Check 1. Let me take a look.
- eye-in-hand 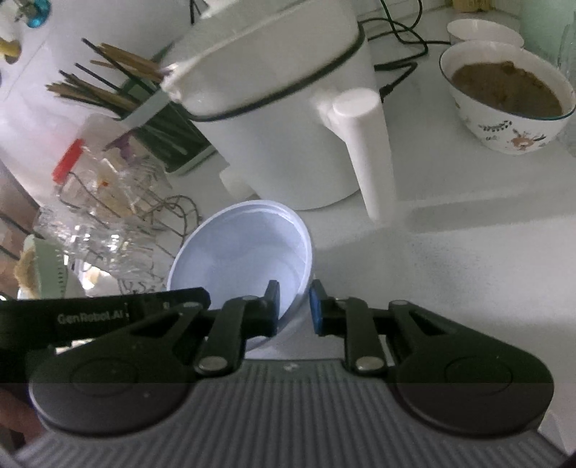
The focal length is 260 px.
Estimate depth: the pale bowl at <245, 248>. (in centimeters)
approximately 18.9cm
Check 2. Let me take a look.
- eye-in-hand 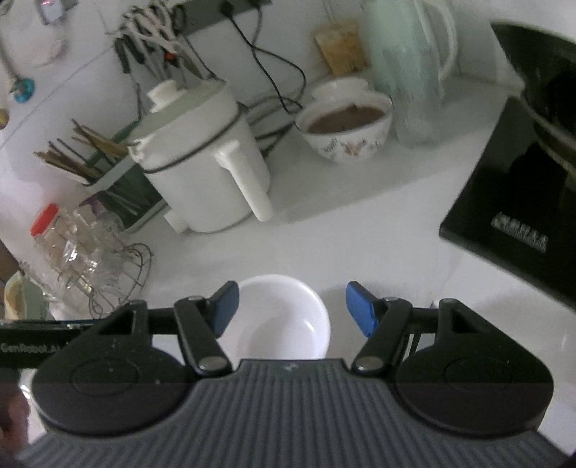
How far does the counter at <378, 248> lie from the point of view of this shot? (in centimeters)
approximately 26.9cm
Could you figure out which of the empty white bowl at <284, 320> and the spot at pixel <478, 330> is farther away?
the empty white bowl at <284, 320>
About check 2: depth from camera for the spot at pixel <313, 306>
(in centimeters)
approximately 20.8cm
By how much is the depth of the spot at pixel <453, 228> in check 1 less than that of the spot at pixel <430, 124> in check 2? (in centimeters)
15.0cm
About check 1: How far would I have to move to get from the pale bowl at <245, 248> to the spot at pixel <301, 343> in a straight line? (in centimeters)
approximately 8.7cm
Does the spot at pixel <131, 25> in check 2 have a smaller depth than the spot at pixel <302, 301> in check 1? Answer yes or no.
no
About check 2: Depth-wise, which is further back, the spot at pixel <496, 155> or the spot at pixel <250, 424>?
the spot at pixel <496, 155>
